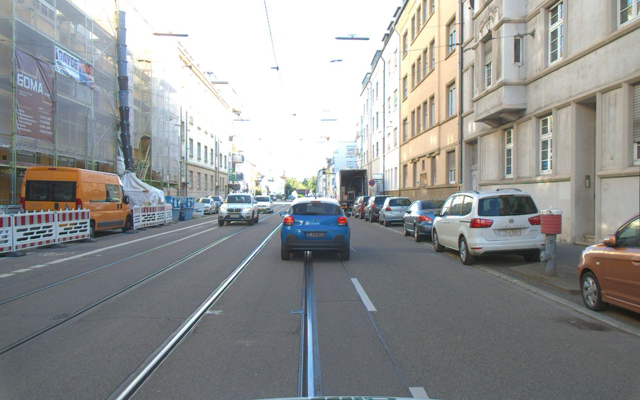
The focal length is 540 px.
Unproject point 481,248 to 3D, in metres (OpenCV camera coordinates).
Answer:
(3.60, 1.13, 12.43)

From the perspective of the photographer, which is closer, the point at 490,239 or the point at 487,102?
the point at 490,239

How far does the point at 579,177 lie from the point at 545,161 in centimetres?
256

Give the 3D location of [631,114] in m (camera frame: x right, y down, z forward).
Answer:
(7.40, -1.89, 13.01)

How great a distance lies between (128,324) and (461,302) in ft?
15.8

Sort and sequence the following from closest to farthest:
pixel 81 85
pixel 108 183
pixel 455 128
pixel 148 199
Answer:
pixel 108 183 → pixel 81 85 → pixel 148 199 → pixel 455 128

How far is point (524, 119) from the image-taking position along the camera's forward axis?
1923 cm

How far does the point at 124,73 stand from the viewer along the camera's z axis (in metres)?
29.0

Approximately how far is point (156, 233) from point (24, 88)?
7.12 metres

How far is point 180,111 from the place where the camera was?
5186 cm

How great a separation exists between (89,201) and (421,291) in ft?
45.6

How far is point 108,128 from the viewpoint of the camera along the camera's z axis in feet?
91.6

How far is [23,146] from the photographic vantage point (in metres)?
19.8

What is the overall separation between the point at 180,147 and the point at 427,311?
4725 centimetres

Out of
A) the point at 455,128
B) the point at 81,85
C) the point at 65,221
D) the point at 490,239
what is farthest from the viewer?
the point at 455,128

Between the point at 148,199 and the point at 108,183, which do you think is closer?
the point at 108,183

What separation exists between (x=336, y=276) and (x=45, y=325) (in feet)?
17.6

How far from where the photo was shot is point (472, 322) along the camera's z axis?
22.7 ft

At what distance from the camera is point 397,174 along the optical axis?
46.3 meters

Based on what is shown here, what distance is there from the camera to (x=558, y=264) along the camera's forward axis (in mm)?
11786

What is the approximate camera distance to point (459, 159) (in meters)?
27.3

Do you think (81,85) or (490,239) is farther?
(81,85)

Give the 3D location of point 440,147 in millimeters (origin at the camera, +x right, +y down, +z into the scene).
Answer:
(6767, -2743, 31491)
